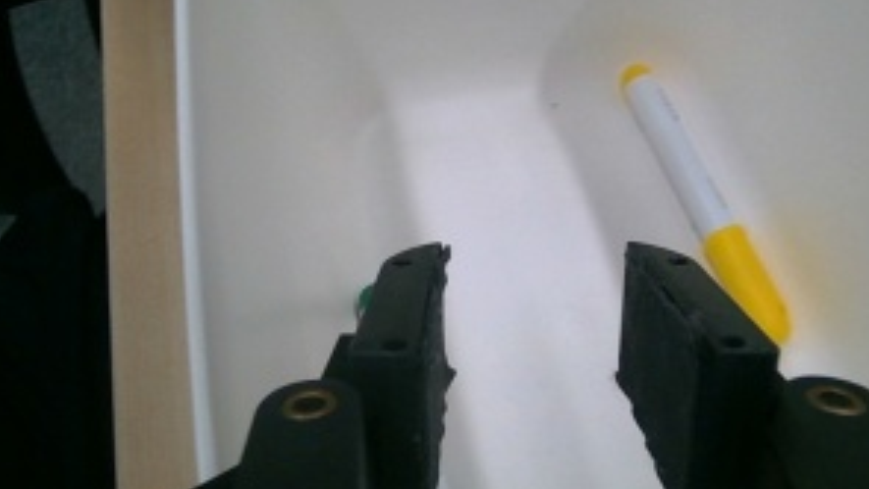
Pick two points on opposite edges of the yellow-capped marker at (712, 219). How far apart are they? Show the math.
True size ≈ 13.3 cm
Edges: (629, 65), (779, 343)
Apparent size = √((779 − 629)² + (343 − 65)²) = 316 px
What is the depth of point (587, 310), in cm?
24.6
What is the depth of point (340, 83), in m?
0.251
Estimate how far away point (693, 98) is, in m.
0.273
